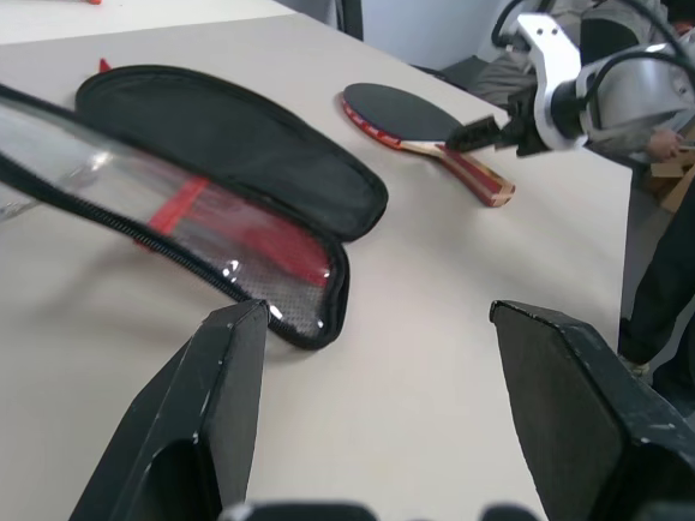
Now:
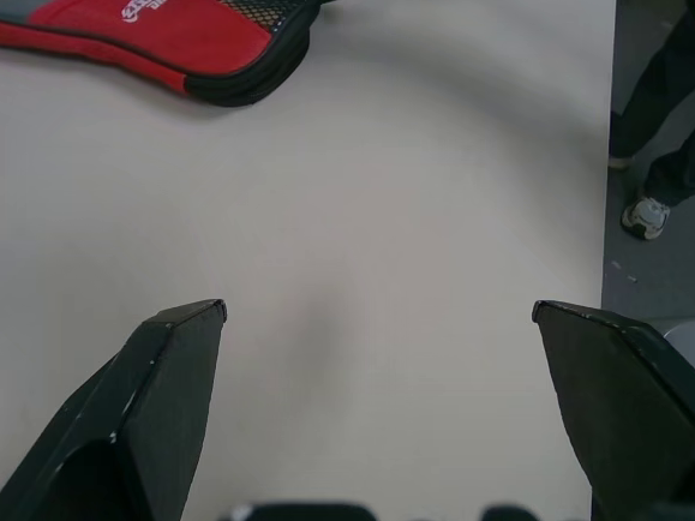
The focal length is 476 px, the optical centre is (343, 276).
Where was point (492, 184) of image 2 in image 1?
hidden
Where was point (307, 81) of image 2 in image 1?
[365, 257]
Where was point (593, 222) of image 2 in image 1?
hidden
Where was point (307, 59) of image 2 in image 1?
[368, 240]
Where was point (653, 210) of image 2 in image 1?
hidden
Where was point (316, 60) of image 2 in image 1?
[374, 242]
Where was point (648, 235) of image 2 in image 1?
hidden
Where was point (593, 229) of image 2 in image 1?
hidden
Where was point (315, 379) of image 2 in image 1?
hidden
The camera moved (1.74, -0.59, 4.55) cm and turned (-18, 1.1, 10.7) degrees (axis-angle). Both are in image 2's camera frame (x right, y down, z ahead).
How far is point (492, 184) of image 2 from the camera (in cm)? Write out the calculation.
In image 1: hidden, so can't triangulate
Depth by eye ≈ 25.6 cm
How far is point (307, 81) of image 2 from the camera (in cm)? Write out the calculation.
In image 1: (365, 257)
Lens distortion: small
Without the rotation = (365, 257) rotated by (18, -1.1, -10.7) degrees = (338, 98)
Shift in x = 338 − 307 = 31 px
Pixels from centre = 338 − 343 = -5 px
Depth = (focal length × move right − pixels from centre × move ahead) / shift = (476 × 1.74 − (-5) × 4.55) / 31 = (828.24 − (-22.75)) / 31 = 850.99 / 31 = 27.5 cm
